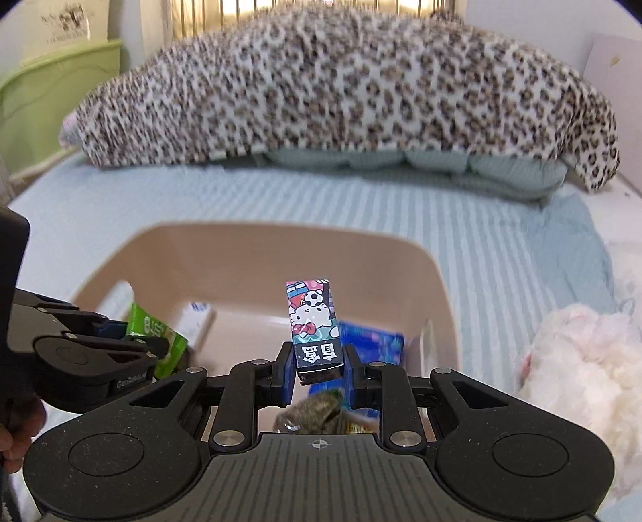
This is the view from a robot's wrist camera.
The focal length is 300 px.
| measured depth of the spot at pixel (181, 405) | 67 millimeters |
| Euclidean the leopard-print blanket near (341, 88)–the spot at pixel (425, 245) | 316 millimeters |
| larger camera distance the pale green pillow near (421, 164) or the spot at pixel (380, 291) | the pale green pillow near (421, 164) |
| farther from lens, the spot at pixel (443, 203) or the small Hello Kitty box | the spot at pixel (443, 203) |
| farther from viewpoint the spot at pixel (311, 30) vs the spot at pixel (505, 288) | the spot at pixel (311, 30) |
